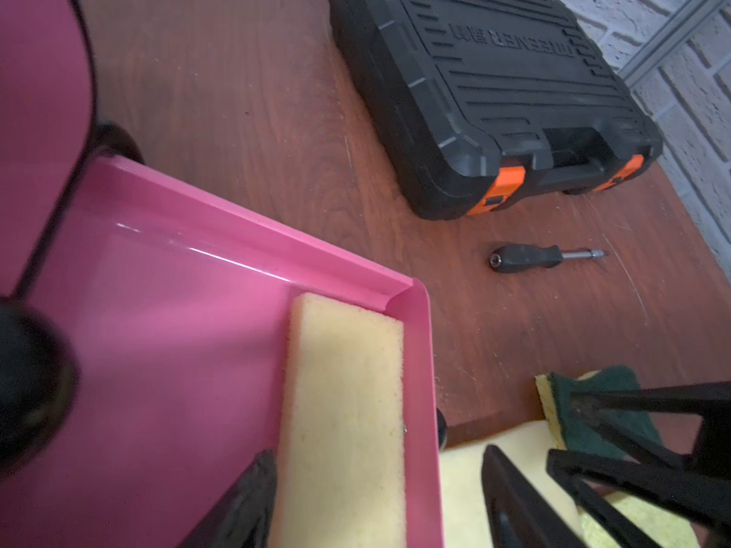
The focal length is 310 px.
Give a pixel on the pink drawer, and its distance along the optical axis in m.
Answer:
(245, 233), 0.169 m

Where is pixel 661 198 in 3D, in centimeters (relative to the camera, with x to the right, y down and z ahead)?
(48.1, -11.4, 47.4)

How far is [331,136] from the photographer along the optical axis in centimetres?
30.6

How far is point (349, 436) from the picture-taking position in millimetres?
164

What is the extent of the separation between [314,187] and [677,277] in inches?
19.68

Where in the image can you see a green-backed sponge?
(627, 380)

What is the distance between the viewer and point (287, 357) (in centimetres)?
18.4

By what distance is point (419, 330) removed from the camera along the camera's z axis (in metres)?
0.192

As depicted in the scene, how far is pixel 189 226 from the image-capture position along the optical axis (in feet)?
0.548

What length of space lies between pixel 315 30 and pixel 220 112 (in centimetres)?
16.8

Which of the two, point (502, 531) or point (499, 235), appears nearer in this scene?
point (502, 531)

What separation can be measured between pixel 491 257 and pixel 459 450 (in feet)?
0.556

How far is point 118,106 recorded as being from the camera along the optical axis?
254 mm

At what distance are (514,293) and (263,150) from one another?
0.266 m

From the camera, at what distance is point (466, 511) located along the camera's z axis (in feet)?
0.604

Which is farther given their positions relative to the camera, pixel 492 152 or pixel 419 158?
pixel 419 158

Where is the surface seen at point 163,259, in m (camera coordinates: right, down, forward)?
(-0.104, -0.007, 0.166)

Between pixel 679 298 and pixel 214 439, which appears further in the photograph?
pixel 679 298

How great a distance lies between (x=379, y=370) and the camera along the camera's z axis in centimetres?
18.4

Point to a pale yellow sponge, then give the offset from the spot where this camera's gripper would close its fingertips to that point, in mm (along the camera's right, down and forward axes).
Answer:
[345, 407], offset (-16, 16, 75)
